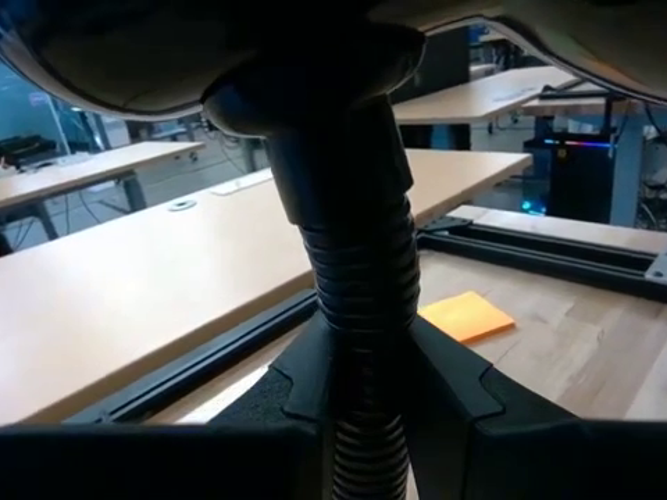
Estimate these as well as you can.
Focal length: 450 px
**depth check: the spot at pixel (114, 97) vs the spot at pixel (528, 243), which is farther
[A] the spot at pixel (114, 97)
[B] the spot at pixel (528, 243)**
[B] the spot at pixel (528, 243)

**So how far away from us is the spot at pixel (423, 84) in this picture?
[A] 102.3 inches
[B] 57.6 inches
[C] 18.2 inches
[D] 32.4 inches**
[A] 102.3 inches

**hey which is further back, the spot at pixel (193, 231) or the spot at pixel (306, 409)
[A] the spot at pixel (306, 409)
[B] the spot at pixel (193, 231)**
[B] the spot at pixel (193, 231)

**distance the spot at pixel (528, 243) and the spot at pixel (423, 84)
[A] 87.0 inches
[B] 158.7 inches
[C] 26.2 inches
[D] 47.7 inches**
[A] 87.0 inches

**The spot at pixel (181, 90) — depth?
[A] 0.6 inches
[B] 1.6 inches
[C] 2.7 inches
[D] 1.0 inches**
[C] 2.7 inches

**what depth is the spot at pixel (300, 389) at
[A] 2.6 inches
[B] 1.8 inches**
[A] 2.6 inches

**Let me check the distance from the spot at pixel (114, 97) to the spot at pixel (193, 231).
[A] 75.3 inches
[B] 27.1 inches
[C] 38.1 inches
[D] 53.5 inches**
[C] 38.1 inches

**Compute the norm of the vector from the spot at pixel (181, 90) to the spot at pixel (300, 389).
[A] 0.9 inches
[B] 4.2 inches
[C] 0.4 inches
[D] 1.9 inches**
[D] 1.9 inches

